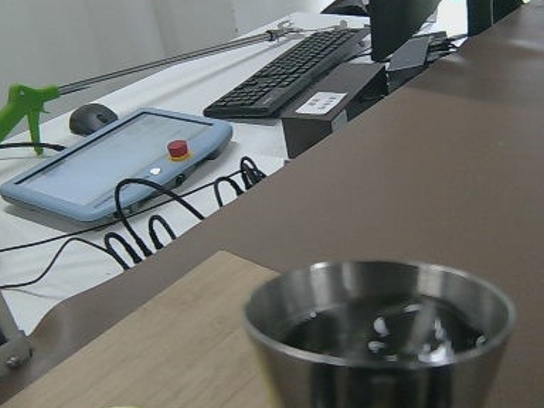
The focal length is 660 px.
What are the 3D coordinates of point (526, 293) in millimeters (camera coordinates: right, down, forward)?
(191, 68, 484)

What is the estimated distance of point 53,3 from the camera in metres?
2.494

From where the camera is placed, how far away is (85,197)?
0.906m

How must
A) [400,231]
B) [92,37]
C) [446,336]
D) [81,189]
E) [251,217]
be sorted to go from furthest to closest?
[92,37] → [81,189] → [251,217] → [400,231] → [446,336]

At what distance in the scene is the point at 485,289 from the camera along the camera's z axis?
0.121m

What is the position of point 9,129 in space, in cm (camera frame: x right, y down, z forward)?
(-42.0, -12.0, 108.8)

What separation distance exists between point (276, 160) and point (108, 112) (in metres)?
0.381

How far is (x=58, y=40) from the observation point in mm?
2549

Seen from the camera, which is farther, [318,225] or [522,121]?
[522,121]

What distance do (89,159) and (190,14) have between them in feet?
5.085

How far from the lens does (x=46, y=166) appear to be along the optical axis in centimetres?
100.2

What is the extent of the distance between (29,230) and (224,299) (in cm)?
47.4

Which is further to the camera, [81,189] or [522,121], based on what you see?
[81,189]

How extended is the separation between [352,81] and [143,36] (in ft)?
5.521

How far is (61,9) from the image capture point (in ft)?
8.283

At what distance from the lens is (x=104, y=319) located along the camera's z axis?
0.534 meters

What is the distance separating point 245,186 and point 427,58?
474mm

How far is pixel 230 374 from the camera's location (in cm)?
44.2

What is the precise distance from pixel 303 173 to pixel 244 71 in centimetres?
68.2

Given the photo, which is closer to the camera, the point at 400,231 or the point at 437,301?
the point at 437,301

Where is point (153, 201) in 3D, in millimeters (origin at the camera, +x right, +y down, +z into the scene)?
(-160, -3, 907)

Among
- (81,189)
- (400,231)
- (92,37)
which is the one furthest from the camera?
(92,37)

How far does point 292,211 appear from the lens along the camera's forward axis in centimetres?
64.1
